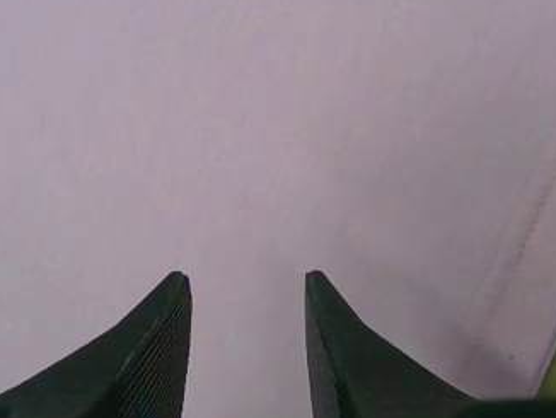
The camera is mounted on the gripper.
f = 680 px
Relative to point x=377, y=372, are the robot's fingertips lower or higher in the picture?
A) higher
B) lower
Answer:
A
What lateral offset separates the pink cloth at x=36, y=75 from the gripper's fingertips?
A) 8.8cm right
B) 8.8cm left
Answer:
B
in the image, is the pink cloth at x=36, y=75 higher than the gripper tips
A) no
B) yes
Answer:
B
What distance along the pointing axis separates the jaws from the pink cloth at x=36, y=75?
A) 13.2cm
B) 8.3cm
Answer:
A
